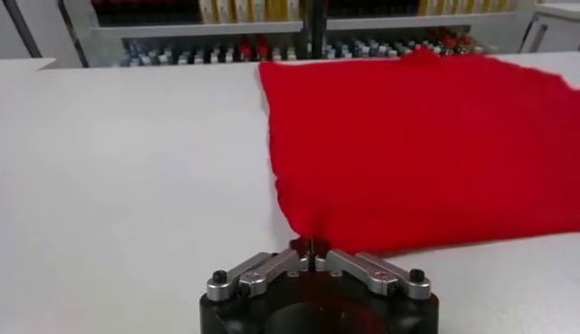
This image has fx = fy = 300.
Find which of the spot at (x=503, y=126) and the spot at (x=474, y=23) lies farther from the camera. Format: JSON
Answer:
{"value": "spot at (x=474, y=23)"}
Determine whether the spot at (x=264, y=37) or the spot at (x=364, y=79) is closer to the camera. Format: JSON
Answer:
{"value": "spot at (x=364, y=79)"}
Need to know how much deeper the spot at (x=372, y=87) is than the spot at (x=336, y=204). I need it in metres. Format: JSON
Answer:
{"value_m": 0.219}
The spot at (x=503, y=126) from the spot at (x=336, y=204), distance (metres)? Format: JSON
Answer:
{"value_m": 0.290}
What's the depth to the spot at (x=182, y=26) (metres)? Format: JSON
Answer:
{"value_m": 1.229}
